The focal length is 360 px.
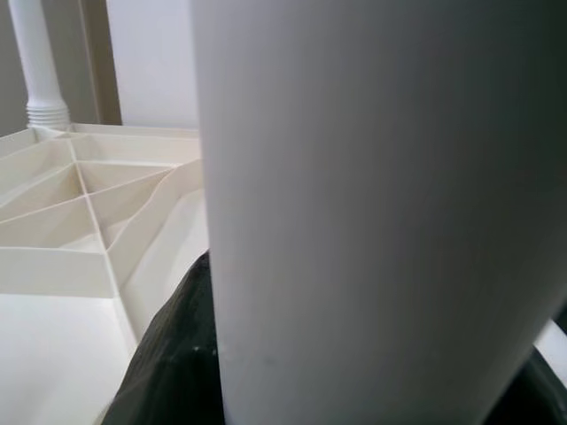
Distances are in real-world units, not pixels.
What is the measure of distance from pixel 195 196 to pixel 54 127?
26.8 centimetres

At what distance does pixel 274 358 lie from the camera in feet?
0.205

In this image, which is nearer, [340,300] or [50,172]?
[340,300]

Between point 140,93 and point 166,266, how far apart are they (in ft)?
1.251

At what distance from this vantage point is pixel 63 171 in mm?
352

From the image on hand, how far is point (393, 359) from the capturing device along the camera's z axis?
0.060 metres

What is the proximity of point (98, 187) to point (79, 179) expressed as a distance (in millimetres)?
21

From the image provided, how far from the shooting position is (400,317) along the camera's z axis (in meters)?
0.057

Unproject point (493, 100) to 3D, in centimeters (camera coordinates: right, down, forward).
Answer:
(2.6, -1.3, 4.4)

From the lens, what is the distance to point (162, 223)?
0.290 meters

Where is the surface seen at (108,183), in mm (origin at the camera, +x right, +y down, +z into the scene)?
(-178, -25, 363)

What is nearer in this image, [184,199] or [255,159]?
[255,159]

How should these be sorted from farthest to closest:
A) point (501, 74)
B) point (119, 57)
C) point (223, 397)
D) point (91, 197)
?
point (119, 57) > point (91, 197) > point (223, 397) > point (501, 74)

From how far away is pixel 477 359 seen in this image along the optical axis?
0.061 meters

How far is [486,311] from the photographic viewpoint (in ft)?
0.184

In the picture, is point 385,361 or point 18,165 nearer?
point 385,361

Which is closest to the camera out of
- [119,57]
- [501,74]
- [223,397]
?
[501,74]

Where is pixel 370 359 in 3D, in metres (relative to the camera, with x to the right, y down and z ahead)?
(0.015, 0.025, 0.060)

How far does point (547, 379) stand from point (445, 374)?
19 millimetres

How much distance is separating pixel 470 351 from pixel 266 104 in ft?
0.170

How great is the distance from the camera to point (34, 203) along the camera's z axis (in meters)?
0.301

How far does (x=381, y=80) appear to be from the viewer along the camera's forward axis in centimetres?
4.5

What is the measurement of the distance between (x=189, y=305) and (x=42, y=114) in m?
0.520
